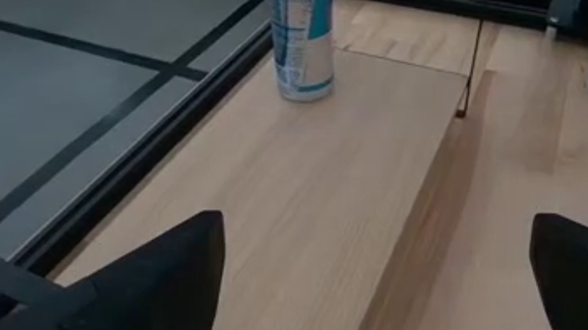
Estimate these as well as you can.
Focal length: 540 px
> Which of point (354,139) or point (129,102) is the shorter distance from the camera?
Point (354,139)
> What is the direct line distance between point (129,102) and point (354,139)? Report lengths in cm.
Approximately 187.6cm
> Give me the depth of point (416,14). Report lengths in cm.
Approximately 71.1cm
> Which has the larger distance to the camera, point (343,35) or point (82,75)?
Point (82,75)
